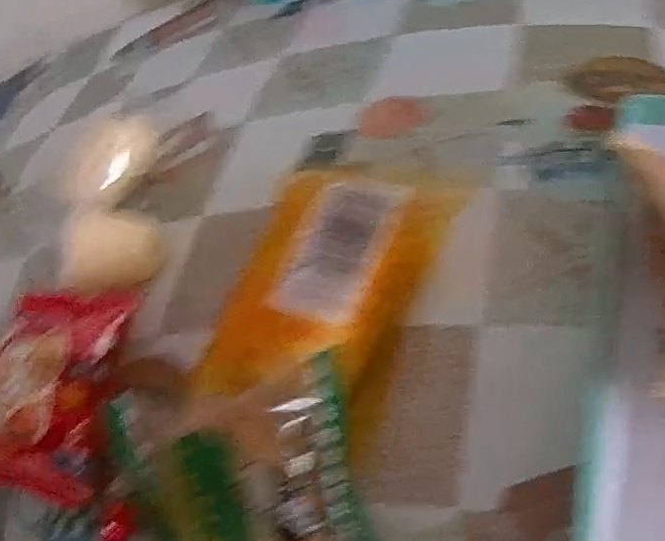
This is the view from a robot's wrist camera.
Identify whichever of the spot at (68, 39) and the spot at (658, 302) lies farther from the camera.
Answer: My answer is the spot at (68, 39).
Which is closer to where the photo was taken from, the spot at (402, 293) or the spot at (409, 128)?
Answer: The spot at (402, 293), it seems.
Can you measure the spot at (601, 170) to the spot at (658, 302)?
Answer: Just about 67 mm.
